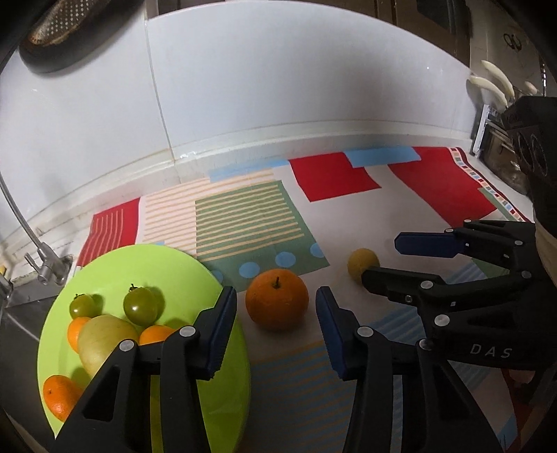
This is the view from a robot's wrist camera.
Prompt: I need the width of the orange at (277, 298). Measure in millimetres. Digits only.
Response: 39

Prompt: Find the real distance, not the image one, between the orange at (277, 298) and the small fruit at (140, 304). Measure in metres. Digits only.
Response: 0.099

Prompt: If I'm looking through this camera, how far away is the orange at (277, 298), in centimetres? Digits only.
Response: 12.0

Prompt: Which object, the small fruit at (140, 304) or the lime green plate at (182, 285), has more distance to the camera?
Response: lime green plate

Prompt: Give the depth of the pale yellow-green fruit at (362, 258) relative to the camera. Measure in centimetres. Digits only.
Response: 14.8

